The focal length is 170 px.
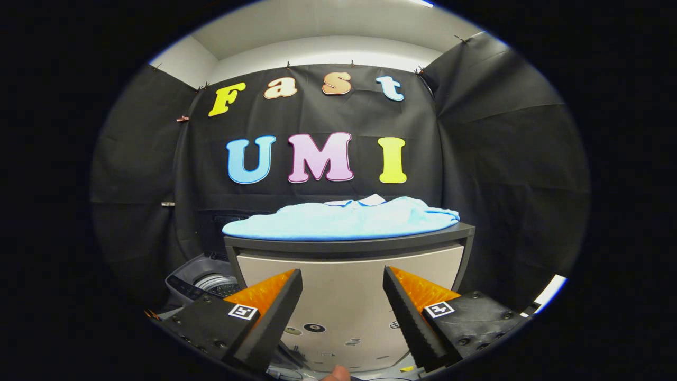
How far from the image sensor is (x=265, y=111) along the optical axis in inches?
34.76

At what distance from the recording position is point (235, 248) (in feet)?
0.721

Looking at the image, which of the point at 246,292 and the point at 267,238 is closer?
the point at 246,292

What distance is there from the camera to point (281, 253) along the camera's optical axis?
0.225m

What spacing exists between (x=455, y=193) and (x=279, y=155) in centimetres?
103.4

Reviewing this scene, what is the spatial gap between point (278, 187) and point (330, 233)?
0.765m

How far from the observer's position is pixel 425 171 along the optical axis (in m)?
0.939

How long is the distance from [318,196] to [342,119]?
1.758 feet

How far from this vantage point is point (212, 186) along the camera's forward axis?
85.0cm

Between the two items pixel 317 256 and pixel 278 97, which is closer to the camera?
pixel 317 256

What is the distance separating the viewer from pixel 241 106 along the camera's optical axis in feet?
2.825

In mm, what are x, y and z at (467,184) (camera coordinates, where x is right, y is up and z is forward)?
(681, 83, 762)

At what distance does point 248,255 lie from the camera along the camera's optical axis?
0.224 metres

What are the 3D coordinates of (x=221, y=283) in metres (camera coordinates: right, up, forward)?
(-0.472, -0.388, 0.471)

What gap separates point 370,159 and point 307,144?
0.368 metres

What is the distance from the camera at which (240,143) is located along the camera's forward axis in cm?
87.0

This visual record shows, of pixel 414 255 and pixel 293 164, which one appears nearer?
pixel 414 255

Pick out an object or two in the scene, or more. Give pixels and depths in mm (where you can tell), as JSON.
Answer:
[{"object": "pale cabinet", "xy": [349, 264], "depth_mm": 227}, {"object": "washing machine", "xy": [209, 283], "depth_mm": 444}, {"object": "light blue garment", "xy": [344, 219]}]
